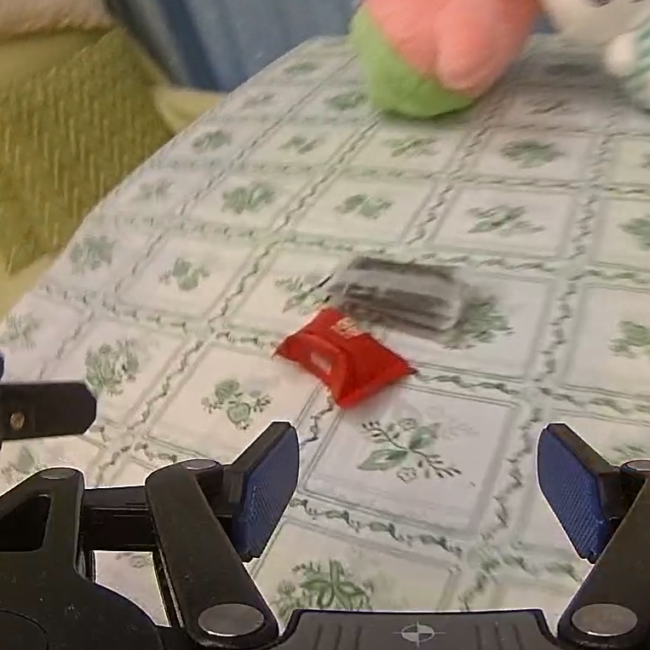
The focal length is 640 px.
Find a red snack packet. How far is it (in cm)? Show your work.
Location: (335, 349)
Opposite edges: (304, 327), (379, 389)
Apparent size = sqrt((379 - 304)^2 + (389 - 327)^2) = 97 px
Physical size: about 4.9 cm
Distance = focal length * physical size / apparent size = 640 * 4.9 / 97 = 32.3 cm
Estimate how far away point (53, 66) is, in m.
1.094
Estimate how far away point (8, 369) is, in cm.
37.1
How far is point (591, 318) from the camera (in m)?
0.331
